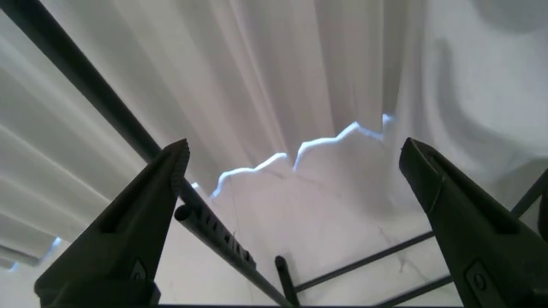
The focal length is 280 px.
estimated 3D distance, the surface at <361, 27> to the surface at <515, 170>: 780 millimeters
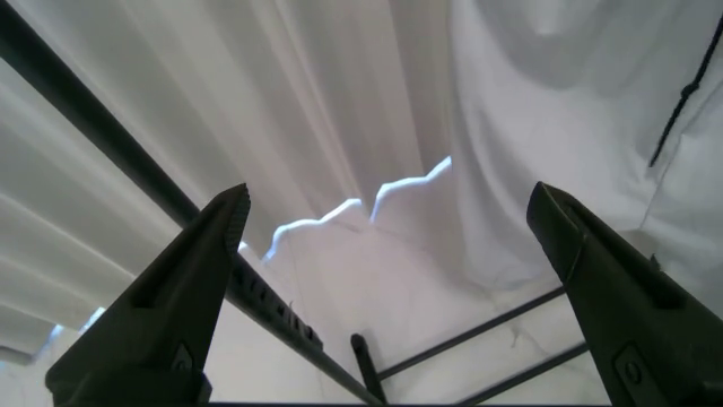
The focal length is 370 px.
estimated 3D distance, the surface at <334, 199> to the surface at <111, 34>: 781 millimeters
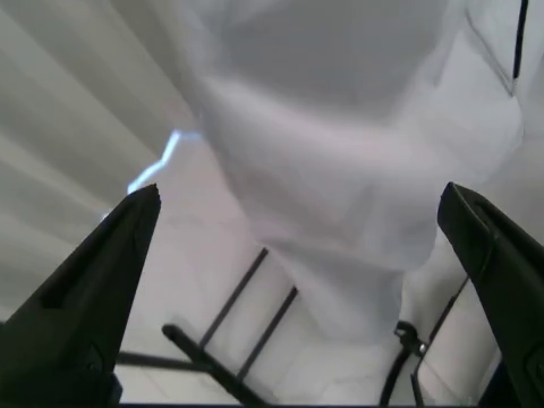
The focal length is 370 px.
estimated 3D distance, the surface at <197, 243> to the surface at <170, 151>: 423 millimeters
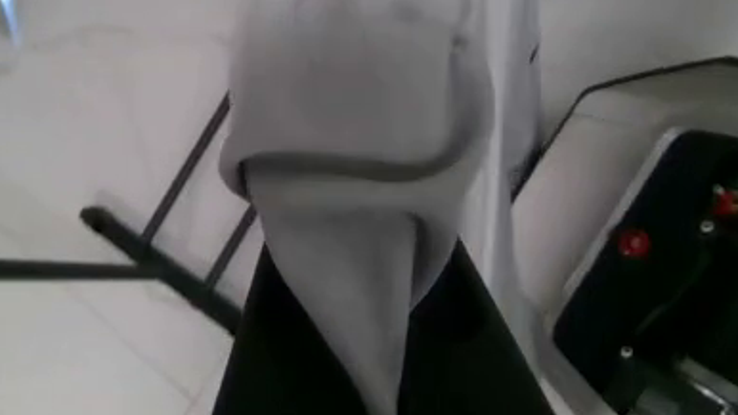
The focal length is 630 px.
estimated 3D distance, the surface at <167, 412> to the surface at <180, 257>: 249 millimeters
